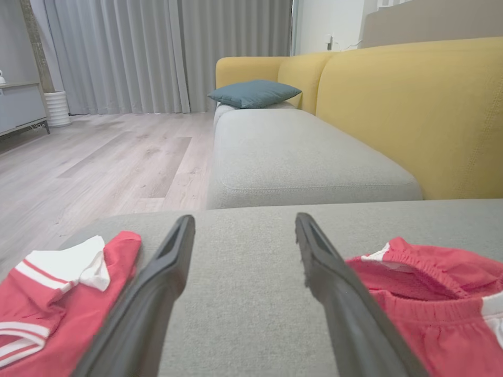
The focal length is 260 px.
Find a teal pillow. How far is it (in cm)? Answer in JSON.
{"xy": [258, 93], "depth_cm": 165.2}
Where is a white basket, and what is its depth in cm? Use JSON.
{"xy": [56, 98], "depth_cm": 272.3}
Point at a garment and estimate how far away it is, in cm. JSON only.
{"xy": [484, 318], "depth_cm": 17.2}
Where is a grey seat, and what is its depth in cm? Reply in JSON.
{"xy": [247, 330], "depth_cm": 24.1}
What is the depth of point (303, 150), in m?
0.773
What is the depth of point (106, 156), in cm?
191.5
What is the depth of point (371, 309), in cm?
6.2
